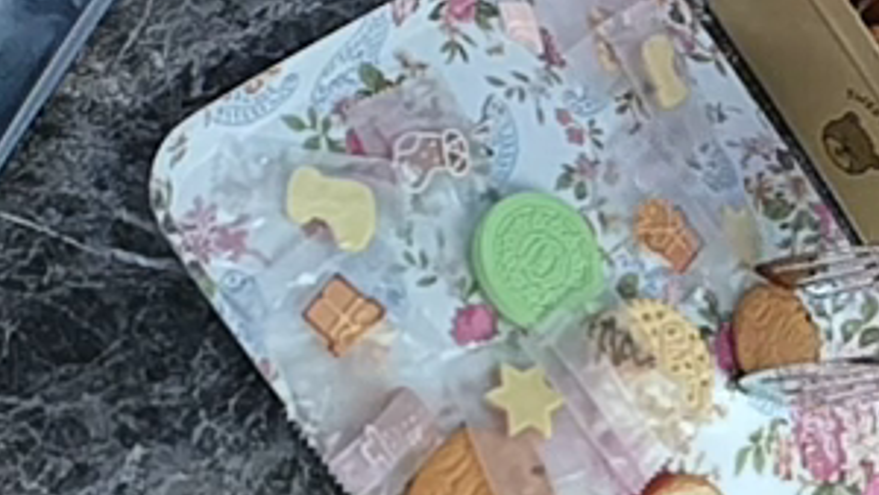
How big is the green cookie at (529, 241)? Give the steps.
Actual size ≈ 3.6 cm
Endpoints: (513, 198), (555, 308)
Apparent size = √((555 − 513)² + (308 − 198)²) = 118 px
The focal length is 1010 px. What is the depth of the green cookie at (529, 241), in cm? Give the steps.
Depth = focal length × actual size / apparent size = 1010 × 3.6 / 118 = 30.8 cm
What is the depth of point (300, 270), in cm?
27.6
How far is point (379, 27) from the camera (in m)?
0.30
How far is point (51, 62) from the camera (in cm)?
26.0
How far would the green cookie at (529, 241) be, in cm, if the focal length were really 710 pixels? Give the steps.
Depth = focal length × actual size / apparent size = 710 × 3.6 / 118 = 21.7 cm
